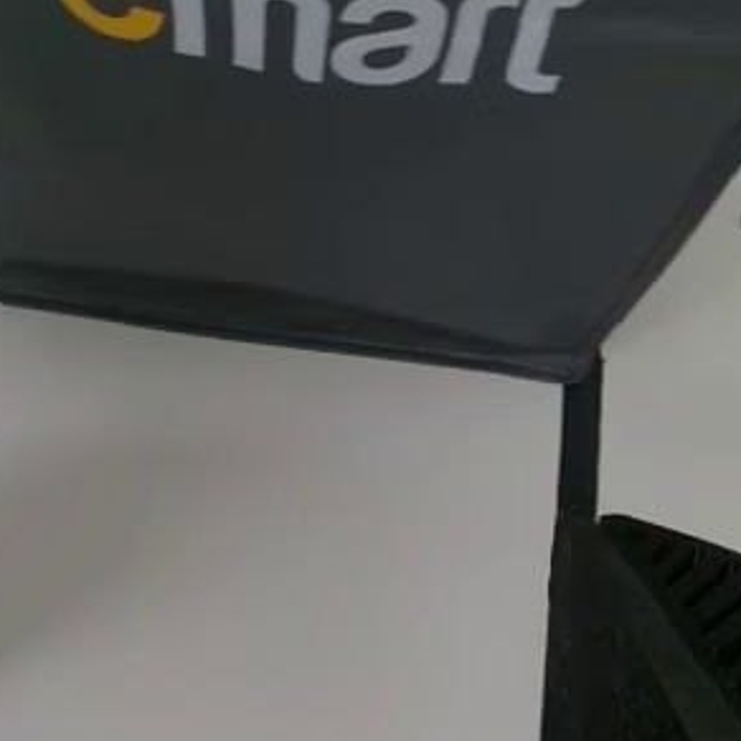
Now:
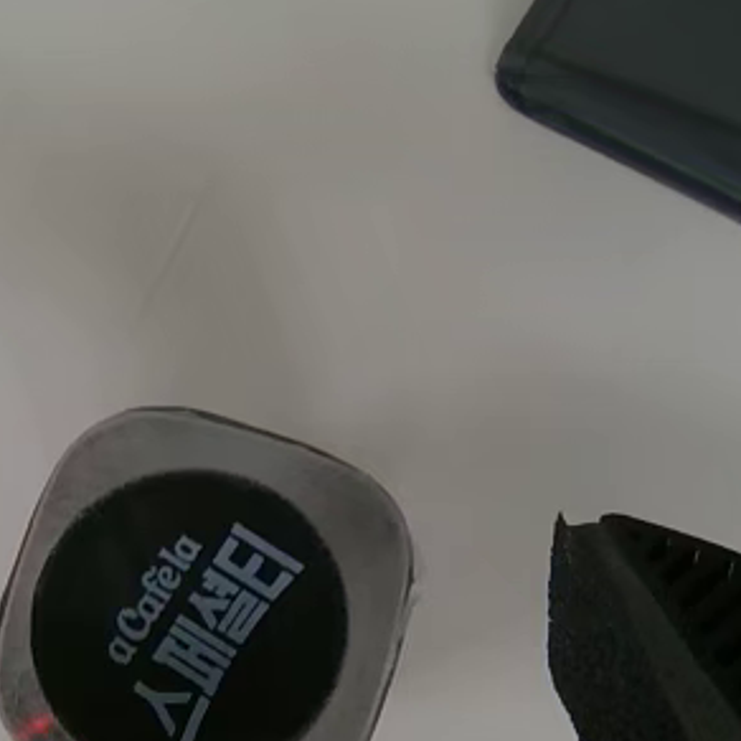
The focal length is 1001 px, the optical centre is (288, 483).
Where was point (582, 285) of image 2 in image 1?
[50, 394]
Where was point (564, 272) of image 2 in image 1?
[37, 389]
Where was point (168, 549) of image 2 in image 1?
out of view
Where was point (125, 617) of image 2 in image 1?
out of view
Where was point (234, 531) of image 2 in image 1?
out of view
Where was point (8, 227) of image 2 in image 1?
out of view
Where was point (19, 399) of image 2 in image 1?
out of view
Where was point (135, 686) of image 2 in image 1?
out of view
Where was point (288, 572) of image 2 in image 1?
out of view
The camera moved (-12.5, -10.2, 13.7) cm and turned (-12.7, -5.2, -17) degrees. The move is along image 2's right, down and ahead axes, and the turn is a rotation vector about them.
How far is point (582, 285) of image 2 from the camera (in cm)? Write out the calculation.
Match in image 1: (50, 394)
Lens distortion: small
With the camera's turn undone = (50, 394) rotated by (12.7, 5.2, 17) degrees = (204, 112)
Shift in x = 204 − 582 = -378 px
Pixels from centre = 204 − 288 = -84 px
Depth = (focal length × move right − pixels from centre × move ahead) ÷ shift = (1001 × (-12.5) − (-84) × 13.7) ÷ (-378) = (-12512.5 − (-1150.8)) ÷ (-378) = -11361.7 ÷ (-378) = 30.1 cm
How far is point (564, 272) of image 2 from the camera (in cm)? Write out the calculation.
Match in image 1: (37, 389)
Lens distortion: small
With the camera's turn undone = (37, 389) rotated by (12.7, 5.2, 17) degrees = (193, 103)
Shift in x = 193 − 564 = -371 px
Pixels from centre = 193 − 288 = -95 px
Depth = (focal length × move right − pixels from centre × move ahead) ÷ shift = (1001 × (-12.5) − (-95) × 13.7) ÷ (-371) = (-12512.5 − (-1301.5)) ÷ (-371) = -11211 ÷ (-371) = 30.2 cm
